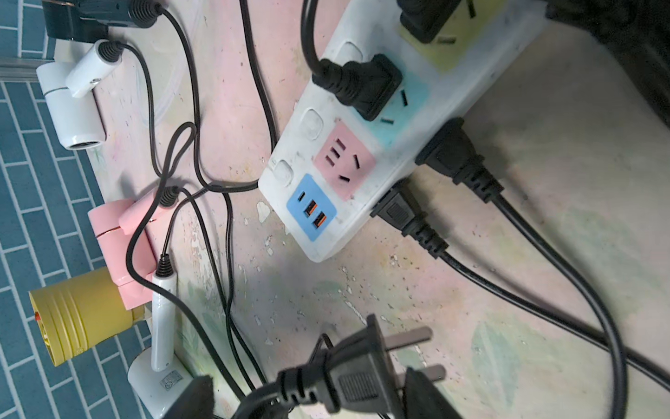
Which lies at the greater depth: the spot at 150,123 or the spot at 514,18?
the spot at 150,123
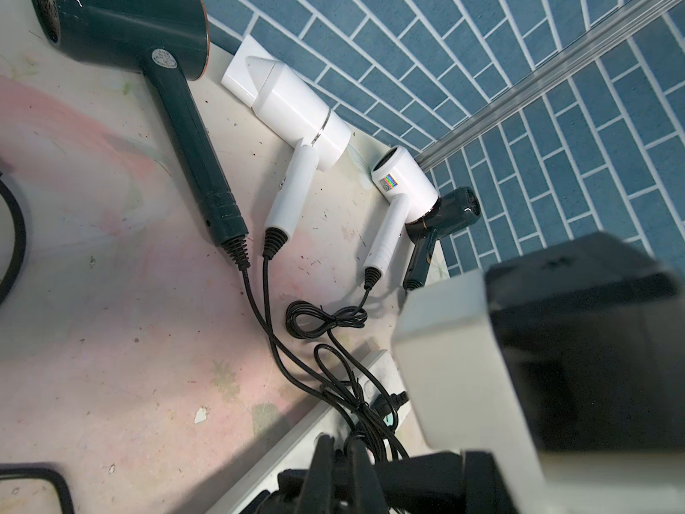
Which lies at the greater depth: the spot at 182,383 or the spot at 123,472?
the spot at 182,383
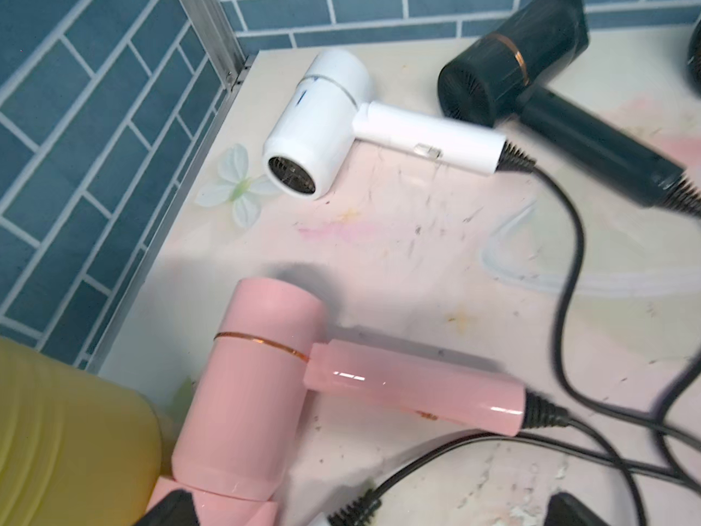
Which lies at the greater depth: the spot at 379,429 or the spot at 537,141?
the spot at 537,141
